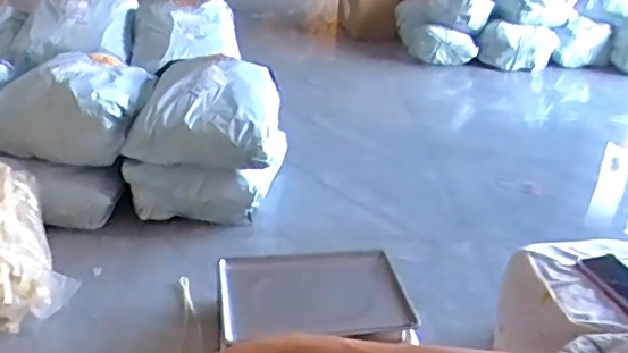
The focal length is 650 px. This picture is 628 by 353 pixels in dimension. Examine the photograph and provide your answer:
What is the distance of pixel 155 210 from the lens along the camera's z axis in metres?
1.507

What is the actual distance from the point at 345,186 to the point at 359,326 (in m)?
0.734

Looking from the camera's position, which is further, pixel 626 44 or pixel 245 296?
pixel 626 44

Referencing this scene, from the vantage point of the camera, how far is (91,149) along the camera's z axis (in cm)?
147.1

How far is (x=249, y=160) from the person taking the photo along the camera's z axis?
1.464 metres

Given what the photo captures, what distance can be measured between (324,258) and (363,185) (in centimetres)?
58.1

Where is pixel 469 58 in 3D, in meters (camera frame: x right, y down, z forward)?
(0.610, -0.463, 2.544)

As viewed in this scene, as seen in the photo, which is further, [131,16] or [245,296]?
[131,16]

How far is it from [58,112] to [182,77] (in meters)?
0.297

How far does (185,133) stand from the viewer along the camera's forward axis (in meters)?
1.453

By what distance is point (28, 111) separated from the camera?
1473mm

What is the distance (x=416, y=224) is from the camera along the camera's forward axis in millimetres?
1577

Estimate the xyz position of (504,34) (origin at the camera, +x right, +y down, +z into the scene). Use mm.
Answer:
(738, -549, 2510)

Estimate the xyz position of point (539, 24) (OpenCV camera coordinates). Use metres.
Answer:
(0.870, -0.586, 2.500)

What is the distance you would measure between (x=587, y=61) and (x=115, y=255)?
196.8 centimetres

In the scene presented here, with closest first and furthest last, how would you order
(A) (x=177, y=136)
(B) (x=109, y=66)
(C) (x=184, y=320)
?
(C) (x=184, y=320) → (A) (x=177, y=136) → (B) (x=109, y=66)

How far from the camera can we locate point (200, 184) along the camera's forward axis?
148.6 centimetres

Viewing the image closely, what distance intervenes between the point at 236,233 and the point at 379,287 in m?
0.436

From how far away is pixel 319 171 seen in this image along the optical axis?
6.098 ft

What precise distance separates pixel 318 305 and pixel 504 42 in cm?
172.2

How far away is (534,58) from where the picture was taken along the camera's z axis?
251.6cm

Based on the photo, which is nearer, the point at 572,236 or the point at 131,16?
the point at 572,236

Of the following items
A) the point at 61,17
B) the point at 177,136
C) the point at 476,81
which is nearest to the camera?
the point at 177,136
